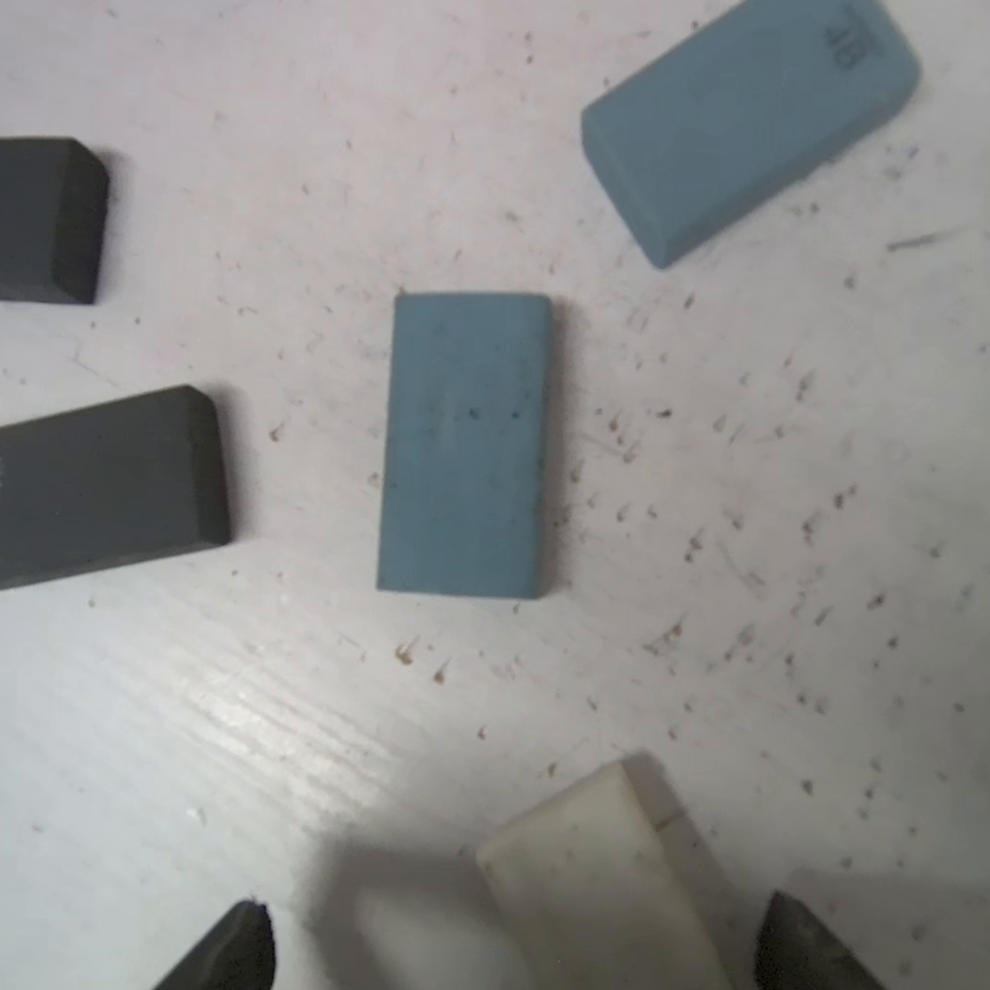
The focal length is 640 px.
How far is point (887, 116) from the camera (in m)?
0.100
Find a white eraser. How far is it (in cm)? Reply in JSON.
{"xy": [621, 941], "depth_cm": 9.5}
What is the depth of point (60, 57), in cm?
12.2
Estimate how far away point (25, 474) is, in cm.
10.7
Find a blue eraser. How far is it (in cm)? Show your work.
Position in the image: (466, 441)
Opposite edges: (386, 438), (547, 447)
Size in the image = √((547 − 386)² + (447 − 438)²) = 161 px
Actual size ≈ 2.5 cm
Depth = focal length × actual size ÷ size in the image = 640 × 2.5 ÷ 161 = 9.9 cm
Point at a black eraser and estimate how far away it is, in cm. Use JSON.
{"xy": [87, 486], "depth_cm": 10.5}
